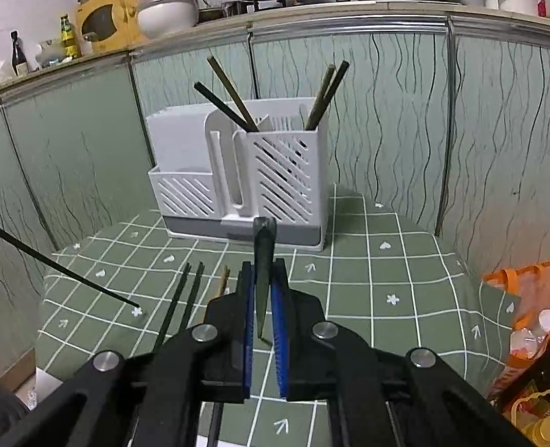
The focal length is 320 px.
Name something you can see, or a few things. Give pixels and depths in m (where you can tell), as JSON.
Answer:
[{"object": "white utensil holder", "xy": [242, 181], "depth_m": 0.390}, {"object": "chopstick", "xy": [57, 266]}]

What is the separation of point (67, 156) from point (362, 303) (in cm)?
83.0

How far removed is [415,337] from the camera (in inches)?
11.09

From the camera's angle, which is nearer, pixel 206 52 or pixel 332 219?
pixel 332 219

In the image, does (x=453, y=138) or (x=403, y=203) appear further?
(x=403, y=203)

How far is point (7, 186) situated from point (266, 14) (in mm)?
763

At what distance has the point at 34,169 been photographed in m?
0.646

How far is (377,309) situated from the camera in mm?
321

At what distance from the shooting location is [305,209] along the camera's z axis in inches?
15.15

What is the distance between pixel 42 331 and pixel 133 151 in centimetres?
76.6

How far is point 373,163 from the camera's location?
68.6 cm

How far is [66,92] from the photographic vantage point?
2.214 ft

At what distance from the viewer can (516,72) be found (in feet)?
1.362

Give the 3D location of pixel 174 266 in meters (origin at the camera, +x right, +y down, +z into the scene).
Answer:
(-0.135, 0.060, 0.412)

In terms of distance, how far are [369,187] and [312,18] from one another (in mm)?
407

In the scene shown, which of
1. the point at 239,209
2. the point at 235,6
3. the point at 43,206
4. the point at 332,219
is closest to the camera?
the point at 239,209

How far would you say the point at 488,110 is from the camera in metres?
0.486

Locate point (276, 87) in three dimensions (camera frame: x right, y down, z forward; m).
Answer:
(0.006, -0.316, 0.689)
